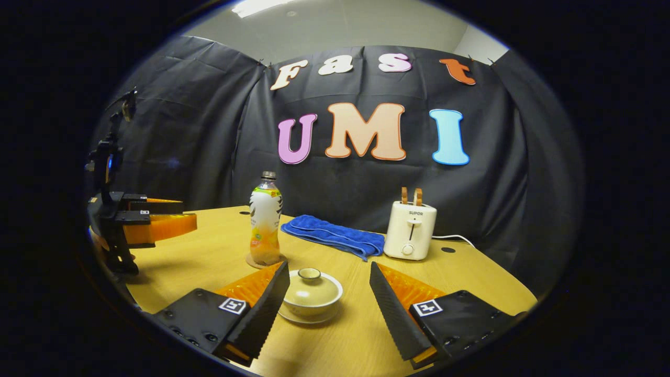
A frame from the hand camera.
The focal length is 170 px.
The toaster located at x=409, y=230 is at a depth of 407 mm.
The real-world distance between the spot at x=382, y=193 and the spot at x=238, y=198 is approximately 973 mm.
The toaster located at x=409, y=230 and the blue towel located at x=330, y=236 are 245 mm apart.
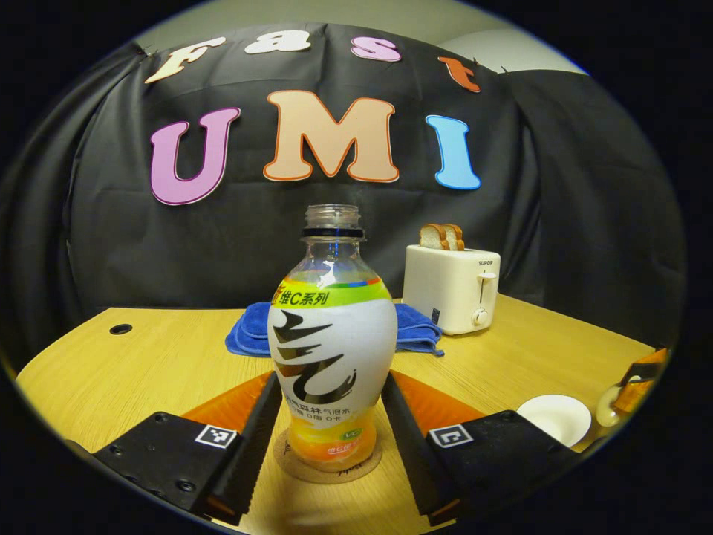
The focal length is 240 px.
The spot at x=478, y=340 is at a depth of 358 mm.
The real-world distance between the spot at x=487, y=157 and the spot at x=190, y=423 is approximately 939 mm.
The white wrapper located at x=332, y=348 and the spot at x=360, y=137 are 616 mm apart.
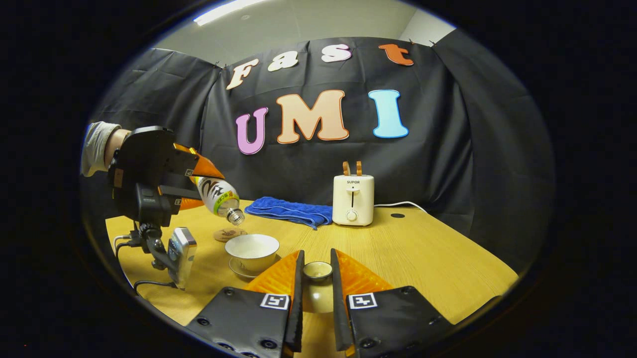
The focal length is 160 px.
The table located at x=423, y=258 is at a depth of 244 mm.
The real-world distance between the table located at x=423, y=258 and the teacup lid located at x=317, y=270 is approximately 270 mm.
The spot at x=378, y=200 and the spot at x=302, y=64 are 1162 mm apart.
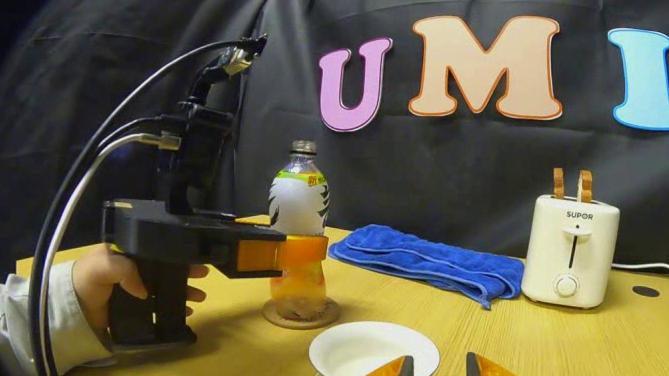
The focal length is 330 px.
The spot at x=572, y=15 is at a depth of 565 mm.
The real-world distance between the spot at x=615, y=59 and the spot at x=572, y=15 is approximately 197 mm.
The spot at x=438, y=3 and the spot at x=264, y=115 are 784 mm apart.
